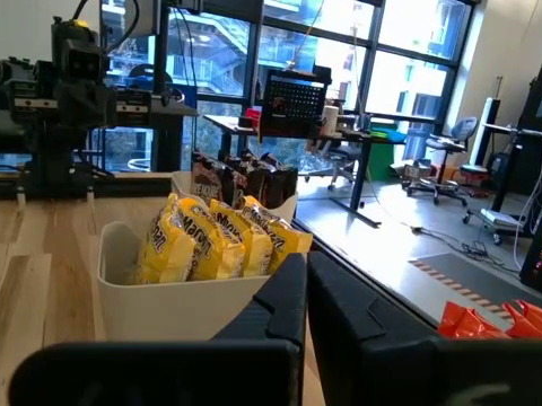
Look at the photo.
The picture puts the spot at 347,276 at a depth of 0.3 feet.
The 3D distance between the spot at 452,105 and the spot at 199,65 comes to 11.0 feet.
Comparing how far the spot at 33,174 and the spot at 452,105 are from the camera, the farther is the spot at 452,105.
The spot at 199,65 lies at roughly 11.6 feet from the camera.
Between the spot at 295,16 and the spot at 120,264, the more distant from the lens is the spot at 295,16.
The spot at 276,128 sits 8.3 feet from the camera.
